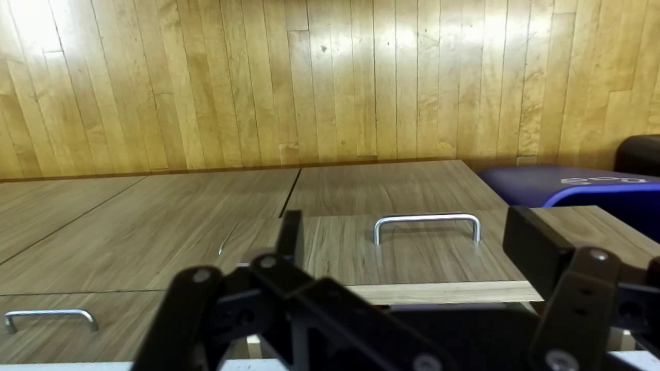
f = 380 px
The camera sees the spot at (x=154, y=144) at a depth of 44.7 in.
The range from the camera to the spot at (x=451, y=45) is 40.2 in.
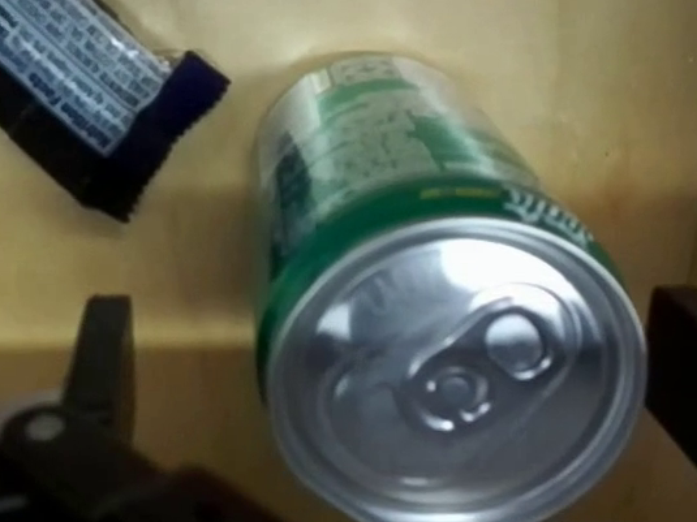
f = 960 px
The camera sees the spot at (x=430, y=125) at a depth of 6.7 in.
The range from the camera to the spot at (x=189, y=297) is 9.6 in.
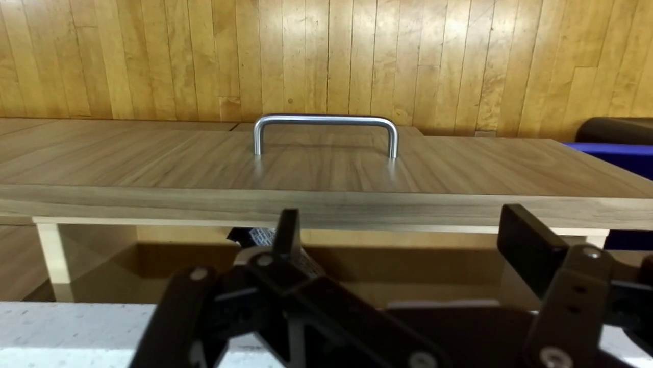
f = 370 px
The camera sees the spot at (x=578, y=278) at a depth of 3.9 in.
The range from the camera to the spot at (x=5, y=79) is 38.5 in.
